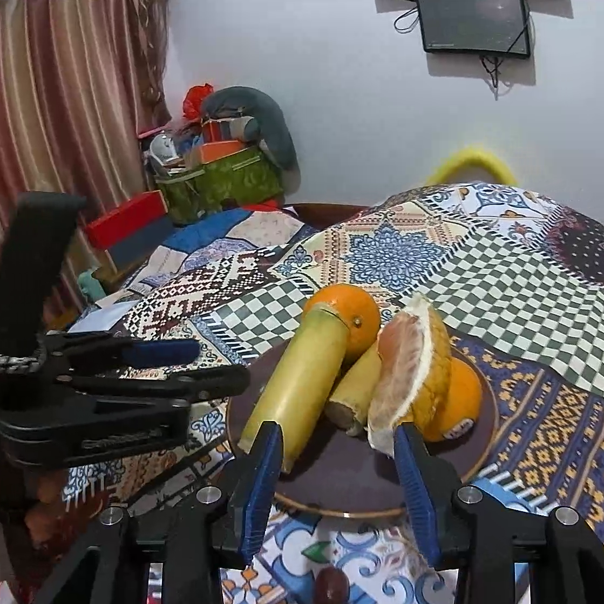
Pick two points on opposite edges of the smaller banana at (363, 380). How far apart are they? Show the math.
True size ≈ 6.0 cm
Edge pixels: (339, 427), (379, 352)
Apparent size = √((379 - 339)² + (427 - 352)²) = 85 px
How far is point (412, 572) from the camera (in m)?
0.147
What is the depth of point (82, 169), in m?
1.149
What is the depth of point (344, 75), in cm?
105.7
